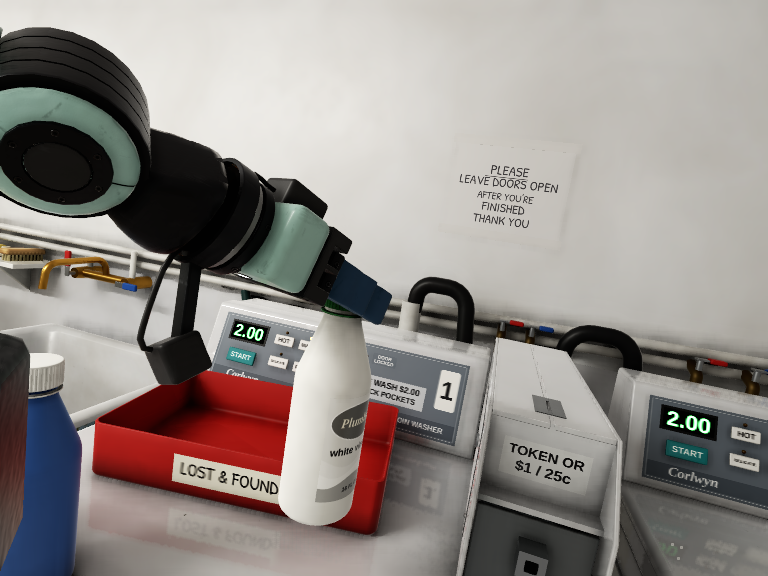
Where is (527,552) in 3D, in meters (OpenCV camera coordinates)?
(0.135, 0.250, 0.396)

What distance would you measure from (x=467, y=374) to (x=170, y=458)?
0.459 metres

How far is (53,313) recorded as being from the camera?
4.831 feet

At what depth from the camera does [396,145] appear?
3.570 ft

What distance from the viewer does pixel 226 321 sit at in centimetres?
84.7

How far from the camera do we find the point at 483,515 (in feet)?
1.398

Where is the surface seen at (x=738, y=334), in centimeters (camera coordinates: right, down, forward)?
(77.1, 10.1, 91.1)

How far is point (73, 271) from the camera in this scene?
1.311 meters

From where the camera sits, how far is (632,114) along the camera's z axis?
3.066ft

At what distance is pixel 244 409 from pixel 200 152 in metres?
0.574

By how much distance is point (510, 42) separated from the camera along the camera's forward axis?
0.993 m

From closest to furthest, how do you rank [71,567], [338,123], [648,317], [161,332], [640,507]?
[71,567] < [640,507] < [648,317] < [338,123] < [161,332]

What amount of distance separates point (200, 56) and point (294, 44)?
30.6 cm

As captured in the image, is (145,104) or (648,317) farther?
(648,317)

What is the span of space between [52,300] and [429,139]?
140.5cm

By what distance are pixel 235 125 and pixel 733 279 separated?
1307 mm

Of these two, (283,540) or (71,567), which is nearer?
(71,567)

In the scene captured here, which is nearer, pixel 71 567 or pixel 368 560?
pixel 71 567

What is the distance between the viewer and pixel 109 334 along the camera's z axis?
1.408 meters

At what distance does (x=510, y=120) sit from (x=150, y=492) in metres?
1.007

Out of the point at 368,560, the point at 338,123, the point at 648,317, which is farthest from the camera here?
the point at 338,123

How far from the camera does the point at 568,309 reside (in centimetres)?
100.3

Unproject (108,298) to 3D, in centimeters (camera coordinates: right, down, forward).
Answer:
(-91.9, 3.5, 139.7)
